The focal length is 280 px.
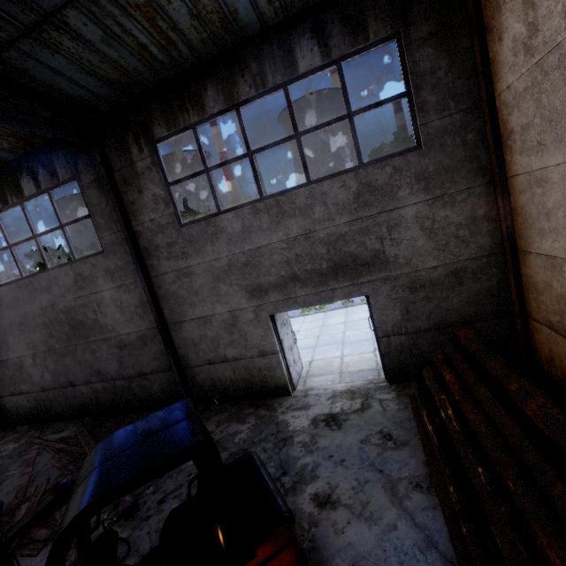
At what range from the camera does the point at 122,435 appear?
3.01 meters

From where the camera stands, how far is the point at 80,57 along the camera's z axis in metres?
5.18

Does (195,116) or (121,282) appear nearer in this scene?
(195,116)

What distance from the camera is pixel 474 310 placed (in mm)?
5785

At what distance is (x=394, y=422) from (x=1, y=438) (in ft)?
41.7

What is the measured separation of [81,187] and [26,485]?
286 inches

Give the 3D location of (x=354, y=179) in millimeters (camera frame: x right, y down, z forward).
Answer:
(1453, -2121, 5777)

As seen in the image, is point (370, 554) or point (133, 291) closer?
point (370, 554)

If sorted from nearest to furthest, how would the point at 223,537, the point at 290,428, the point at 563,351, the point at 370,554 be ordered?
the point at 223,537 < the point at 370,554 < the point at 563,351 < the point at 290,428

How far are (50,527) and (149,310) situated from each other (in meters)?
4.52

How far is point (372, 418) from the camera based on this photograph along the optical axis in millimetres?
5633

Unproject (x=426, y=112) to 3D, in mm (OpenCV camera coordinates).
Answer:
(2660, -3151, 5238)

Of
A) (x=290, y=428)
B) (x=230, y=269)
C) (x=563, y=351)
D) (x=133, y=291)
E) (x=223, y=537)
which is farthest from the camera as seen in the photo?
(x=133, y=291)

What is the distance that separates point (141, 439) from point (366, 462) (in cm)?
364

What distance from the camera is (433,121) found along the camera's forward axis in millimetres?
5242

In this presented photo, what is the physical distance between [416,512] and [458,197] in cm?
520

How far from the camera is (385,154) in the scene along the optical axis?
2683cm

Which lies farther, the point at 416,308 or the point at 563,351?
the point at 416,308

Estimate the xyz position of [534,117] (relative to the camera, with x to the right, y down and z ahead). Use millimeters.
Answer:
(3598, -2371, 4047)

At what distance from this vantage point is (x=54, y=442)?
811cm

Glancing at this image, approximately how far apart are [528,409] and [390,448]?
8.38ft

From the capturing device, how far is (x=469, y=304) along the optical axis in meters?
5.79

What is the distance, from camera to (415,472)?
4270 mm
